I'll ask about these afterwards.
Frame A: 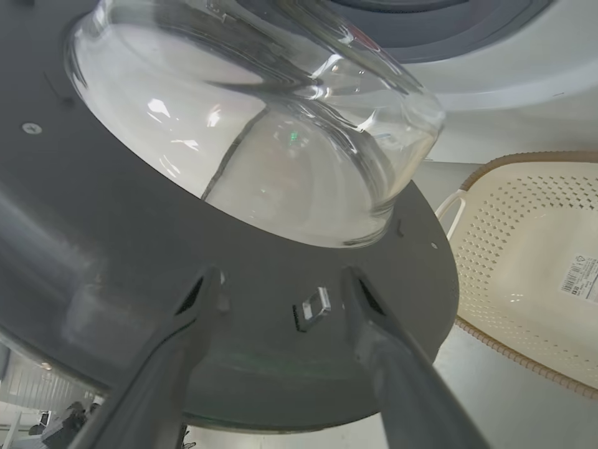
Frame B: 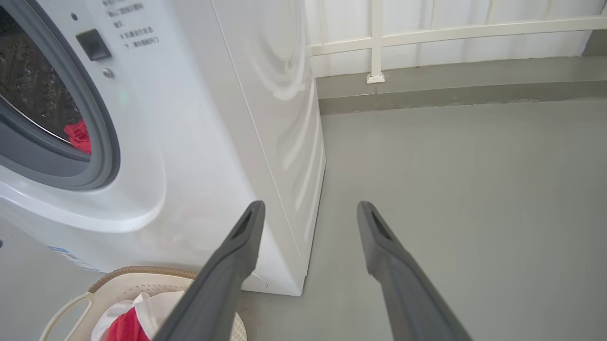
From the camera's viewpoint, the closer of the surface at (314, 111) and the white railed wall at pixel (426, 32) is the surface at (314, 111).
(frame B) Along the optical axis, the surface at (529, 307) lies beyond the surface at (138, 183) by 0.09 meters.
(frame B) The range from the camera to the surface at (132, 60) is 0.17 meters.
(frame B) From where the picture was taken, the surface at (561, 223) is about 0.50 meters away.
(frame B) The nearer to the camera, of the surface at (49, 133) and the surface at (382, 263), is the surface at (382, 263).
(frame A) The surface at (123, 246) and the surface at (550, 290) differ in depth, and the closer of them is the surface at (123, 246).
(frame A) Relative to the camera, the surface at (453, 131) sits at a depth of 0.51 meters.
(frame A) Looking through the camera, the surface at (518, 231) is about 0.53 meters away.
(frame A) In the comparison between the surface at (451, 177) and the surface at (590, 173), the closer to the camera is the surface at (590, 173).
